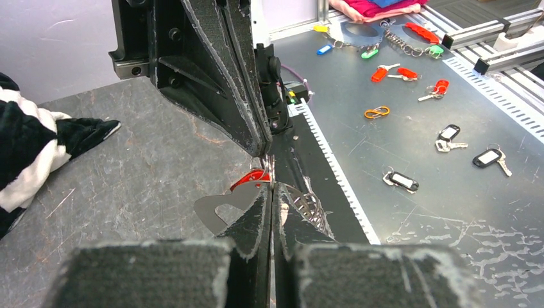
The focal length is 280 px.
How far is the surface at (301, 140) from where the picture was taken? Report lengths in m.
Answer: 0.54
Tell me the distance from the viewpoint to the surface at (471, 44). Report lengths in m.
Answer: 0.66
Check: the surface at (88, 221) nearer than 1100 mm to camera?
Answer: yes
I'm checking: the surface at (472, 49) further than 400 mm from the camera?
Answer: yes
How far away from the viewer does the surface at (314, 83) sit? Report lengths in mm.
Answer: 649
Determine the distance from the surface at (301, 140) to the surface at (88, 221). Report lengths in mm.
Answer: 417
